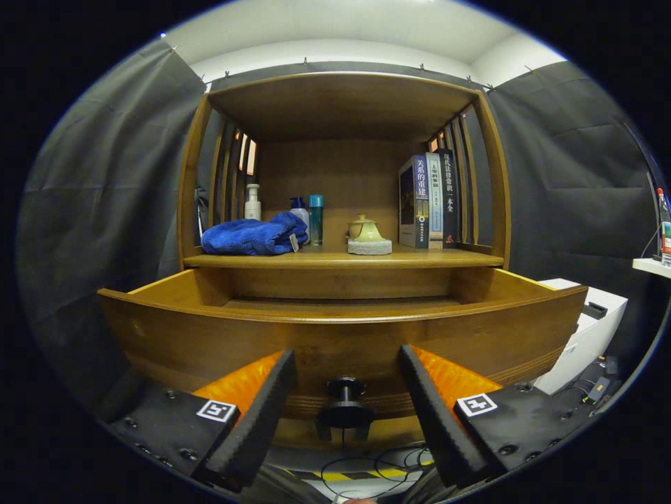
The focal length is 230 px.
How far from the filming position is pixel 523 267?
1105mm

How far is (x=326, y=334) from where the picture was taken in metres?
0.140

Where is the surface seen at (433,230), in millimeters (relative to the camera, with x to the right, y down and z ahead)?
(227, -59, 495)

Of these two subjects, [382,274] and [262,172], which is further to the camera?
[262,172]

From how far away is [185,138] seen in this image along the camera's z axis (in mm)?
943

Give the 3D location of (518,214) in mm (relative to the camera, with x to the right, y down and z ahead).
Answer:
(1147, -288, 1082)

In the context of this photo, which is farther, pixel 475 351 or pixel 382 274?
pixel 382 274

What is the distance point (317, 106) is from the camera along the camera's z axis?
0.444 m

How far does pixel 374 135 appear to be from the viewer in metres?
0.626

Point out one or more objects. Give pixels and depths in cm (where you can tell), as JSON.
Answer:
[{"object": "wooden drawer", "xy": [340, 335], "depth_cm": 14.0}, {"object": "stand", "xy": [369, 235], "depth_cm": 39.2}, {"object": "white box", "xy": [585, 335]}, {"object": "countertop", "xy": [340, 258], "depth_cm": 35.2}, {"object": "blue towel", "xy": [256, 236], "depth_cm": 37.1}, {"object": "white pump bottle", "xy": [253, 204], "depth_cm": 59.0}]

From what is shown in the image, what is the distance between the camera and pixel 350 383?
0.439 feet

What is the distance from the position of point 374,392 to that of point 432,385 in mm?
76

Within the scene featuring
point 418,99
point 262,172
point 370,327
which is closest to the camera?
point 370,327

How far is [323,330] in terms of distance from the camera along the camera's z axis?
140 millimetres

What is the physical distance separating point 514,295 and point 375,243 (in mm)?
253

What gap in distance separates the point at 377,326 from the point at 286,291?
0.377 m

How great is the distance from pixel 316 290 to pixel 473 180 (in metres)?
0.445

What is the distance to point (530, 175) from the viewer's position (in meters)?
1.054
